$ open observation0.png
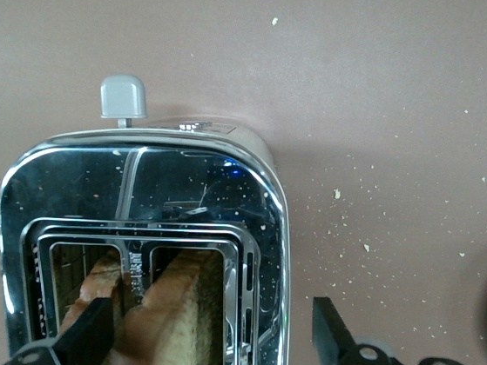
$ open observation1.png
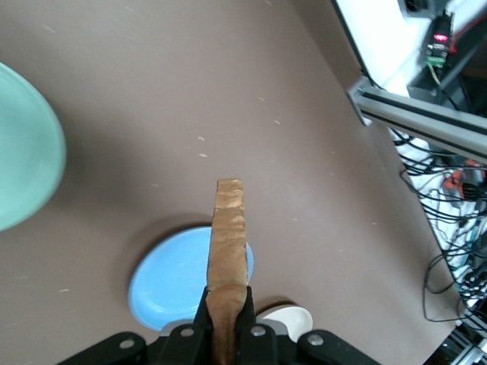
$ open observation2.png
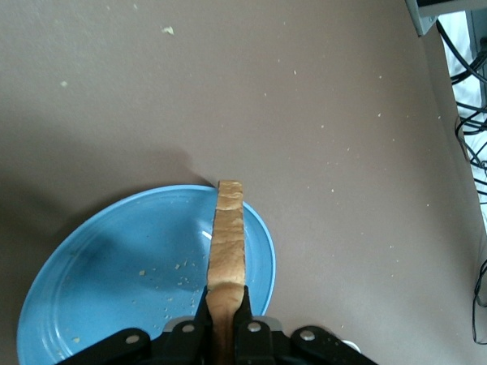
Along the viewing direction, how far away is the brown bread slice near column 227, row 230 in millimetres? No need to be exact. 168
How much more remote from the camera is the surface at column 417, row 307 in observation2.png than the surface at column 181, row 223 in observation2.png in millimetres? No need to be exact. 304
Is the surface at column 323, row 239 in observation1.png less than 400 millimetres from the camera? Nope
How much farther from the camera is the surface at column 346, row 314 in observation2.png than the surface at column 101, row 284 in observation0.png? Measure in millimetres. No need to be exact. 267
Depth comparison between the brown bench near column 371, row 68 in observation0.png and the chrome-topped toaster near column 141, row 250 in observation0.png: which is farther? brown bench
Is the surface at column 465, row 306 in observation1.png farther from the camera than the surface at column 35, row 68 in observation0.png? Yep
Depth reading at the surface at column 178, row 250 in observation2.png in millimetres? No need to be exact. 257
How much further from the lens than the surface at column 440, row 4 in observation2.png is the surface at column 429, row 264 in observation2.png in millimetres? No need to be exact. 217
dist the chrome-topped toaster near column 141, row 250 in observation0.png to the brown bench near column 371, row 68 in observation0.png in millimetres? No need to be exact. 270
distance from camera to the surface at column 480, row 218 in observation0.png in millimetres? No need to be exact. 345
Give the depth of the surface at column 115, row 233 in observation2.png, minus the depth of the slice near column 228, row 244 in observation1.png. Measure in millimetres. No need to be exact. 62
